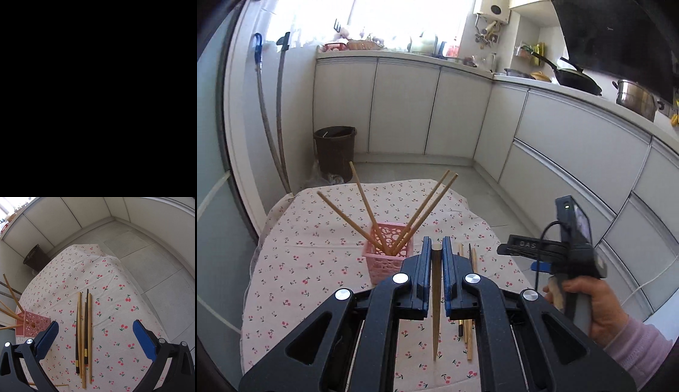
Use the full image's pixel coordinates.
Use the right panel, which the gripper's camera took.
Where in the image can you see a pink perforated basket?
[390,265]

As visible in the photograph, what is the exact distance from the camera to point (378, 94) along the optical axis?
38.87 inches

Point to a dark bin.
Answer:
(336, 151)

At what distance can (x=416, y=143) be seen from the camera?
4.159 feet

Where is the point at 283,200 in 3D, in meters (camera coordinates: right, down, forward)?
(-0.485, 0.014, 0.431)

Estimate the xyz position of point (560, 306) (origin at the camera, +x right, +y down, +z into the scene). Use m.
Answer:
(0.151, 0.134, 0.160)

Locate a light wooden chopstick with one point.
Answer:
(436, 316)

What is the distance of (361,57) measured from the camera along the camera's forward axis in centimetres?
80.8

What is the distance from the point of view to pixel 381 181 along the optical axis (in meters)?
1.10

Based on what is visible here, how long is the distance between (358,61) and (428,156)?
2.790 feet

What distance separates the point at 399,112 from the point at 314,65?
674mm

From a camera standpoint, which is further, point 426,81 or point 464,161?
point 464,161

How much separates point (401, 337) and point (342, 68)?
1.26m

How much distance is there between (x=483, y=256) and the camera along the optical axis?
419 mm

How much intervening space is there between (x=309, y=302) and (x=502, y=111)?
4.269ft

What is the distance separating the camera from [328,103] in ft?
2.99

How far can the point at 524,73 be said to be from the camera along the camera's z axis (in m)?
0.98

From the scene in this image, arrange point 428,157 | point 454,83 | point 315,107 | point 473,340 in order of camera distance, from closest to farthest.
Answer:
point 473,340
point 315,107
point 454,83
point 428,157

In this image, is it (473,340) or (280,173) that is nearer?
(473,340)

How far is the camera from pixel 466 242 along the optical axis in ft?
1.47
